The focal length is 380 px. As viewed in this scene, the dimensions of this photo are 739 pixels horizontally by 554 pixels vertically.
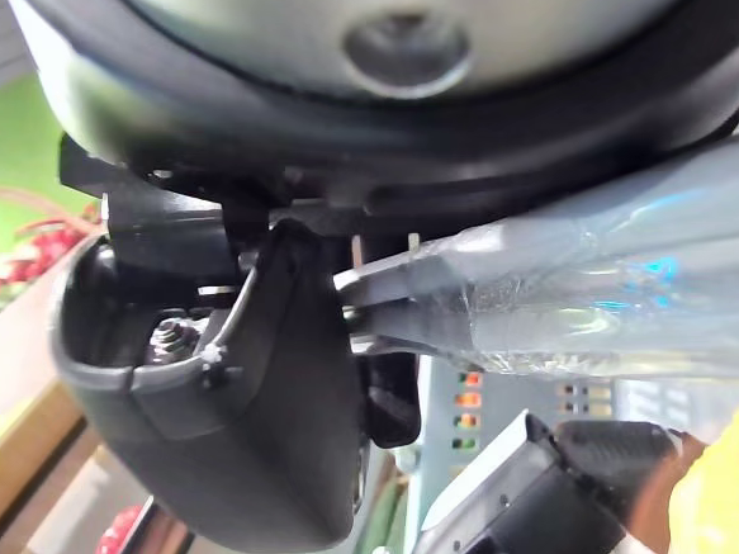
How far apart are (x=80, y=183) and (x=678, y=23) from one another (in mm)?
92

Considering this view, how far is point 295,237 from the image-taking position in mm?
67

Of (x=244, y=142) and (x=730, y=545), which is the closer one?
(x=244, y=142)

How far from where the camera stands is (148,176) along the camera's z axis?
2.42 inches

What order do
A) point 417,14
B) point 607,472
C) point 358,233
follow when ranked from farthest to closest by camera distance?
point 607,472
point 358,233
point 417,14

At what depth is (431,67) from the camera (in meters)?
0.049

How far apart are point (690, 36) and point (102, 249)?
91mm

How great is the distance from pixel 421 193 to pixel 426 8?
2.5 cm

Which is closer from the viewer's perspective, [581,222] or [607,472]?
[581,222]

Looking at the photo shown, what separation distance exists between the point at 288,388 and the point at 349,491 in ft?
0.104

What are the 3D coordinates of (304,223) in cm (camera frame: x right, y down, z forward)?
(-1.2, -1.0, 7.2)

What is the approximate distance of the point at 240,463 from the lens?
58 mm

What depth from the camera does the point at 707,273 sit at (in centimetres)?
4.9

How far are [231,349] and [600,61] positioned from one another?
6.3cm

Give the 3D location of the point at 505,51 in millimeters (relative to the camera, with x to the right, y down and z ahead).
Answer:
(17, -28, 47)

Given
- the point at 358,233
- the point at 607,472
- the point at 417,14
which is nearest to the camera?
the point at 417,14

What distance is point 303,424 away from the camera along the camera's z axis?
0.066 meters

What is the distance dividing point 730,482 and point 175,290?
12.2 cm

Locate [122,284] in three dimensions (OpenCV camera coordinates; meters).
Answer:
(-0.041, 0.001, 0.064)

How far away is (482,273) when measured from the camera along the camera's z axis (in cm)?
6.7

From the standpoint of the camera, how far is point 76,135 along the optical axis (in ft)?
0.195

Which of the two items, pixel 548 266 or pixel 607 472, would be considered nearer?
pixel 548 266

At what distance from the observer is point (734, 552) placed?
77 millimetres
